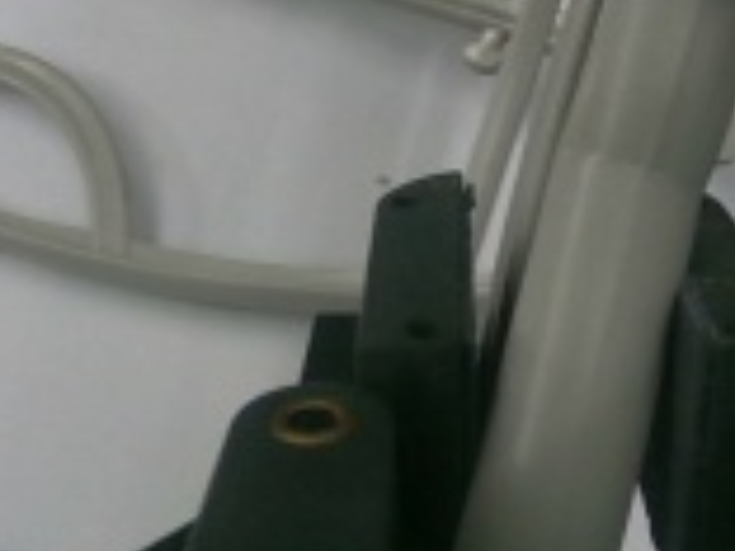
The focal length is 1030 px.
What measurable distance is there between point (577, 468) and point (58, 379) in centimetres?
17.5

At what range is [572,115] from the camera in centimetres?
8.4

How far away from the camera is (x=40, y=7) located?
0.956 feet

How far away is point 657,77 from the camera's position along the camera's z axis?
3.13 inches

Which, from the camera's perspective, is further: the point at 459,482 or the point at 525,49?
the point at 525,49

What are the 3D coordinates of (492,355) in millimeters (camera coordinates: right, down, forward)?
(11, 7, 87)

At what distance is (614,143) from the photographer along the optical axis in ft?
0.266

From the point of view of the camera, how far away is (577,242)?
0.269 feet

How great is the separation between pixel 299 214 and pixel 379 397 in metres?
0.161

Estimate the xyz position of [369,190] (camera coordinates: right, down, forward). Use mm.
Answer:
(1, -20, 238)

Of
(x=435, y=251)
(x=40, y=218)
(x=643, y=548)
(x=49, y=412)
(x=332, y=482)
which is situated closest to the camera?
(x=332, y=482)

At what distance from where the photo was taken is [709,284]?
0.083 m

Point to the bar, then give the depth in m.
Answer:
(581,308), 0.082 m

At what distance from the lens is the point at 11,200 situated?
0.856 ft

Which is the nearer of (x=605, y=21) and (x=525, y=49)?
(x=605, y=21)

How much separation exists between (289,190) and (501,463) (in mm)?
168

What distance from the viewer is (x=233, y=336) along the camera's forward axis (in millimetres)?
229

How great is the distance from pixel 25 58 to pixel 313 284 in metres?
0.109
